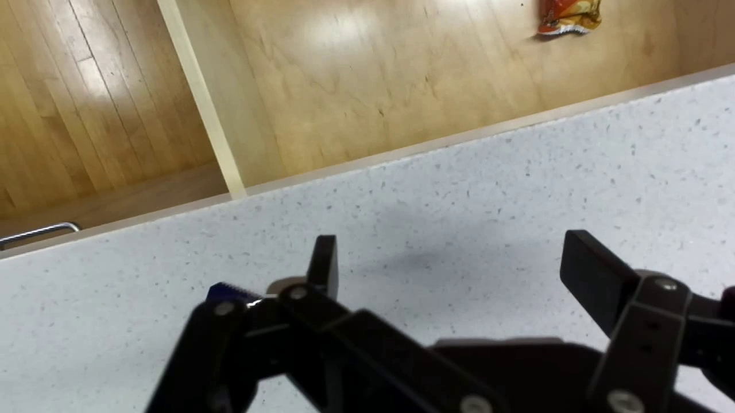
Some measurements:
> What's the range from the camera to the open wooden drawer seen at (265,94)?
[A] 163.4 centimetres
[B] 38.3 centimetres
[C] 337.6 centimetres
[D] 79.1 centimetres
B
